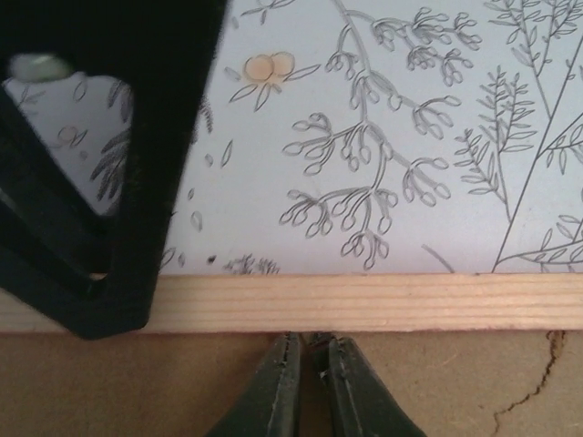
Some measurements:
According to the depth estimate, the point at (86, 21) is 5.0 cm from the camera.
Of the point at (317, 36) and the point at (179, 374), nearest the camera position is the point at (179, 374).
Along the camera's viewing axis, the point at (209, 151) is 12.9 cm out.
